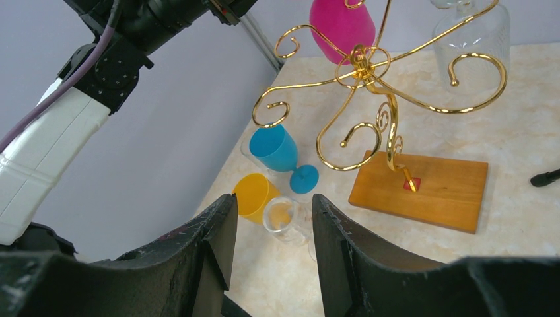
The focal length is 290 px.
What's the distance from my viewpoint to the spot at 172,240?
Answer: about 8.6 cm
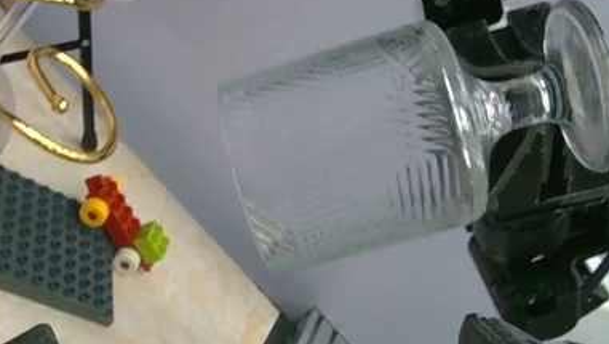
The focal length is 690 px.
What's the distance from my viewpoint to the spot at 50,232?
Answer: about 64.4 cm
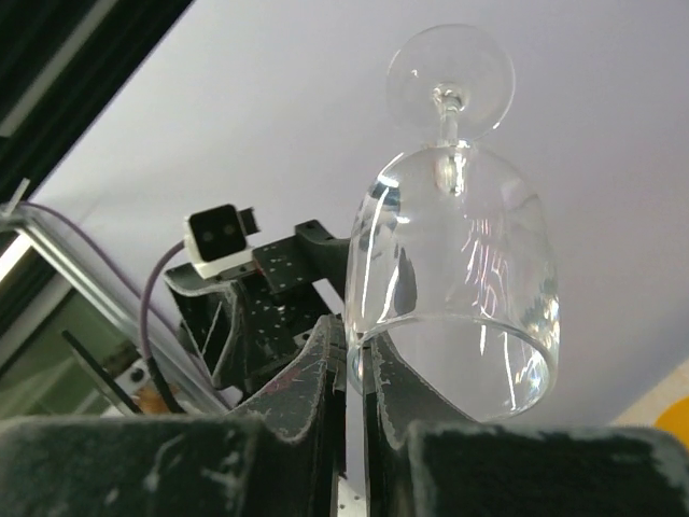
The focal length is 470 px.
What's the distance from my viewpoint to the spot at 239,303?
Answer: about 25.3 cm
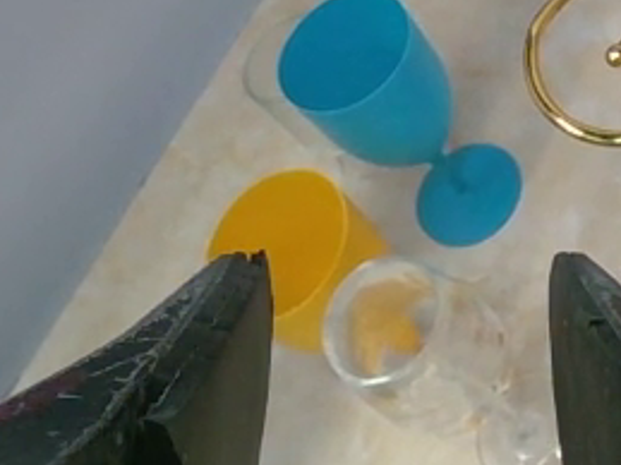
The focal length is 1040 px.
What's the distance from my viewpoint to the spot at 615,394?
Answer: about 9.7 cm
